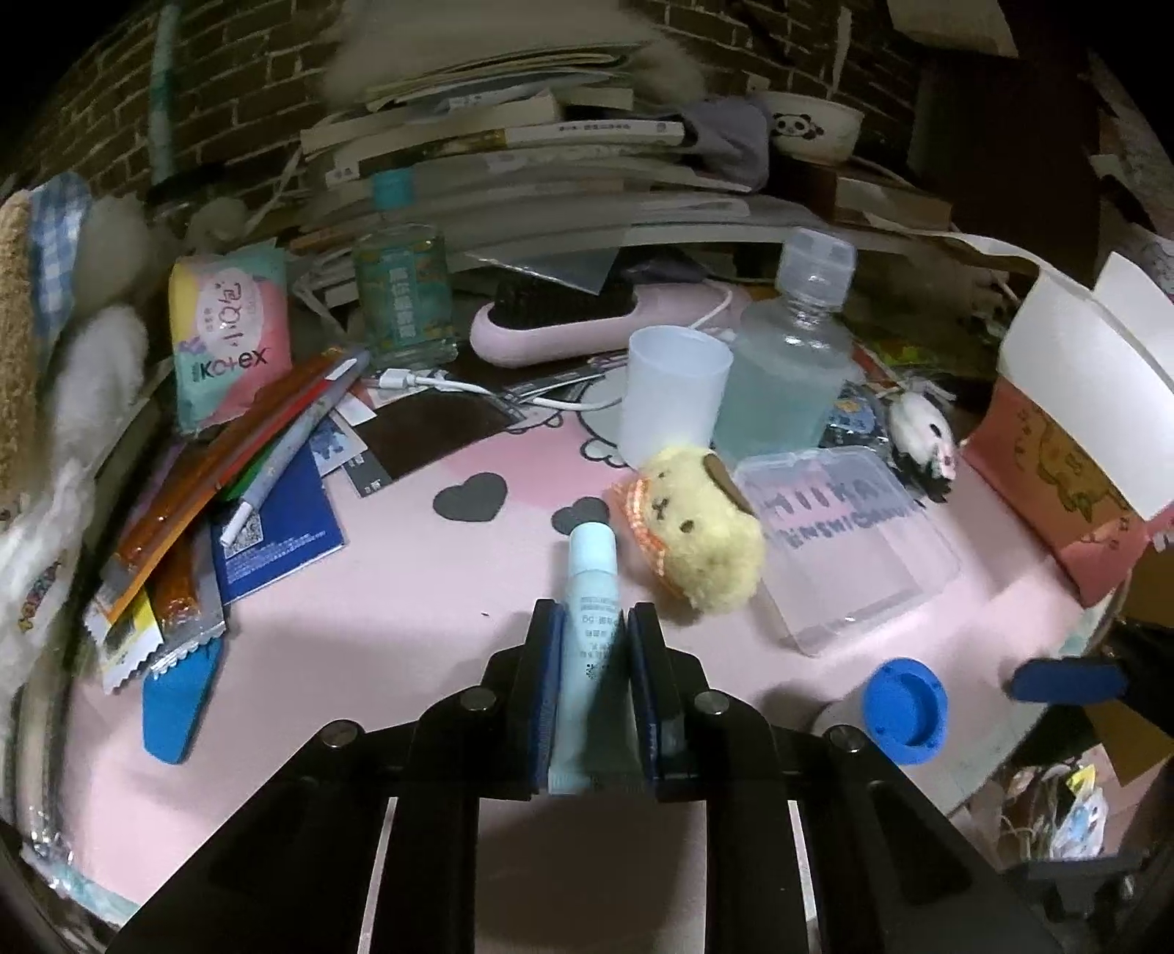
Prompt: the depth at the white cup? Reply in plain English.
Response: Its depth is about 14.9 cm.

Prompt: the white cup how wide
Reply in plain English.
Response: Close to 3.4 cm.

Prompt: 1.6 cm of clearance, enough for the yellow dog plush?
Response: no

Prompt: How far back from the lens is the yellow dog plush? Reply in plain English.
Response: The depth is 13.2 cm.

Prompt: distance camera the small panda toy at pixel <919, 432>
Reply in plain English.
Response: Somewhere near 17.9 cm.

